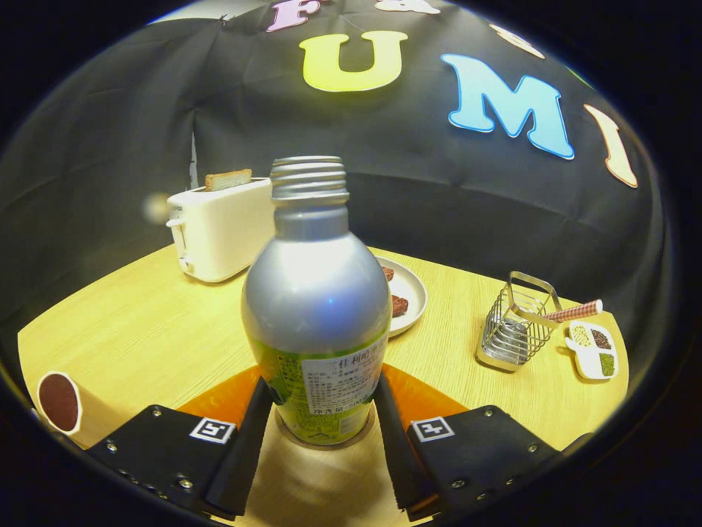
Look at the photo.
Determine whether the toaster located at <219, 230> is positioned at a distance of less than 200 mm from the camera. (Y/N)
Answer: N
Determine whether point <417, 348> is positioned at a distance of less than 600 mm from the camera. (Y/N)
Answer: Y
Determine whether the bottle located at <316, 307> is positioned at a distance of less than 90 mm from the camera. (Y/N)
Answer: Y
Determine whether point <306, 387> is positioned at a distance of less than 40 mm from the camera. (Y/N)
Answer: N
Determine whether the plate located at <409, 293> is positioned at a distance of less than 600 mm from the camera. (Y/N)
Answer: Y
